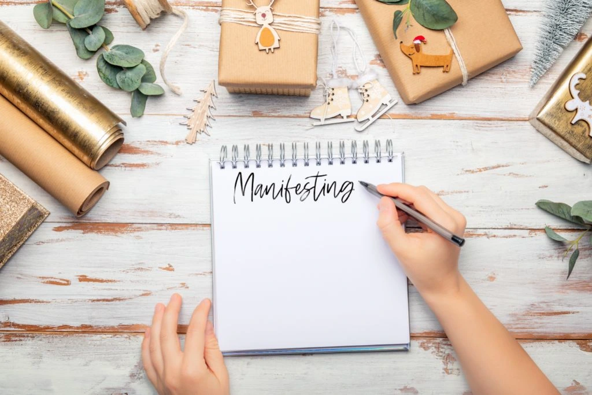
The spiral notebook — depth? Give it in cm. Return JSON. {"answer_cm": 69.7}
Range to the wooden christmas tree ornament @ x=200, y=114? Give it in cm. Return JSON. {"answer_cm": 70.0}
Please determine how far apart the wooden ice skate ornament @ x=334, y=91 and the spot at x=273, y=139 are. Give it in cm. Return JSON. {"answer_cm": 8.2}
